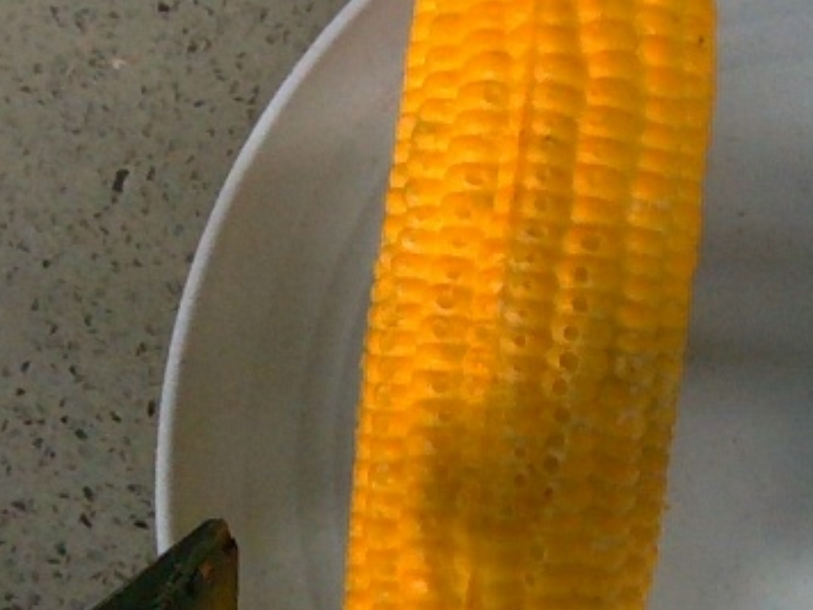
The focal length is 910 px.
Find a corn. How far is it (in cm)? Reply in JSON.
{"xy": [530, 282], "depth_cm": 12.1}
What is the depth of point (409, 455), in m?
0.123
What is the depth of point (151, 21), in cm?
19.6
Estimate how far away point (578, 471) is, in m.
0.121
